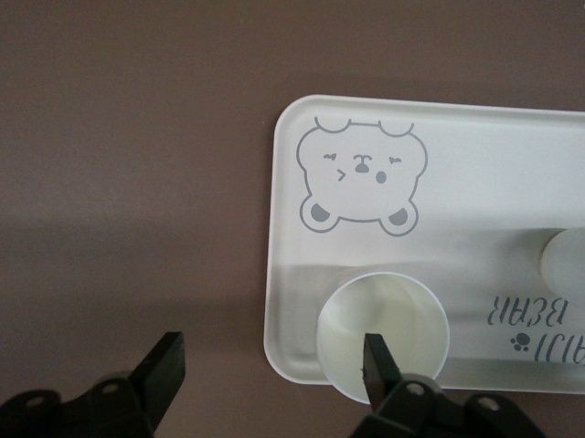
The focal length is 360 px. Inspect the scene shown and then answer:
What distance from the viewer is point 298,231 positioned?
0.915ft

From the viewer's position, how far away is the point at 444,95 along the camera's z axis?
0.282m

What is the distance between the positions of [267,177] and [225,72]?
0.089 metres

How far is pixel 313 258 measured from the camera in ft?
0.918

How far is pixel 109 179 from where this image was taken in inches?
10.92

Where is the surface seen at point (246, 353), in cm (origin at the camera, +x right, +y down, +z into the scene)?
(-3.9, 10.5, 28.3)

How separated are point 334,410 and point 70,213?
10.34 inches

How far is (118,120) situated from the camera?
276mm

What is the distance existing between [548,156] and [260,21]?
0.837ft

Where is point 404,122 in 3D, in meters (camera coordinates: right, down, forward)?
(0.086, -0.079, 0.279)

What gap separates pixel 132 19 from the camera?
0.275 meters

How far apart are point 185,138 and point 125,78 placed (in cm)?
6.6

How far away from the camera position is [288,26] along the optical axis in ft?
0.912

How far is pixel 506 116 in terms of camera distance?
10.85 inches

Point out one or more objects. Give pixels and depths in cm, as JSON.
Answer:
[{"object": "tray", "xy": [475, 165], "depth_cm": 28.2}]
